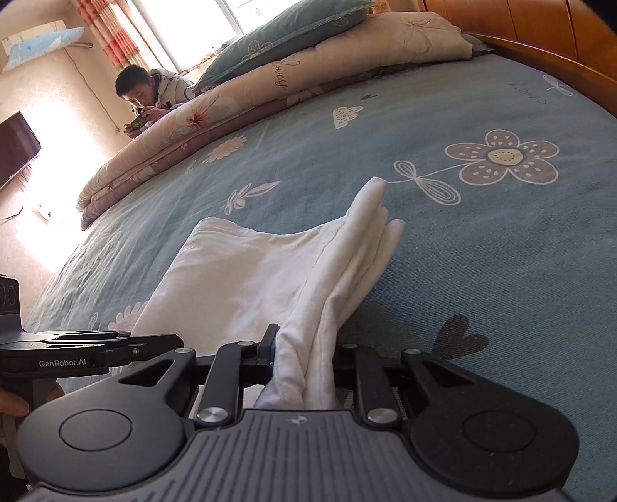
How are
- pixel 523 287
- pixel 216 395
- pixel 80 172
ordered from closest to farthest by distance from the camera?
pixel 216 395 → pixel 523 287 → pixel 80 172

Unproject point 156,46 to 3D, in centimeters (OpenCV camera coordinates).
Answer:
(-130.4, -201.2, 181.2)

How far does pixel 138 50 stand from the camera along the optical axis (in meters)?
1.697

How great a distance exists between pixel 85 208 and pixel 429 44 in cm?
169.4

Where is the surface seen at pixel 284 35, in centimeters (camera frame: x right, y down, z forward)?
(-4.4, -72.7, 69.4)

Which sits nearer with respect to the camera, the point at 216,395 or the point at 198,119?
the point at 216,395

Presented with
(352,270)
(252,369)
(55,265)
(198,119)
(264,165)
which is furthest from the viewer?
(55,265)

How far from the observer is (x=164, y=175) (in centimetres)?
94.7

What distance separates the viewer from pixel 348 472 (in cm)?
4.1

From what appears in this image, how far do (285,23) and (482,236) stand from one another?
0.900m

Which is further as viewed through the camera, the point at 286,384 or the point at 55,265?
the point at 55,265

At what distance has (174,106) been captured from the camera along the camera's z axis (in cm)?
115.9

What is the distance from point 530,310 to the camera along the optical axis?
15.6cm

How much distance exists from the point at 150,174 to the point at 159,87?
1.801 ft

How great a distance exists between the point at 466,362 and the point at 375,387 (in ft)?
0.443

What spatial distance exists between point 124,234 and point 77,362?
709 mm

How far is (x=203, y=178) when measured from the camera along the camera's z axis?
26.30 inches

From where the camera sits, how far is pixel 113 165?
1.038 m

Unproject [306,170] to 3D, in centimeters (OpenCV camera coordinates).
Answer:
(1.3, -15.2, 44.4)

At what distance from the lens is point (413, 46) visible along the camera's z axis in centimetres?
57.6

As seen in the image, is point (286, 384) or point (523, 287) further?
point (523, 287)

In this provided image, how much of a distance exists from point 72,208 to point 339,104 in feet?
6.777

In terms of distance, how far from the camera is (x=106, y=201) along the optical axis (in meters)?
1.143
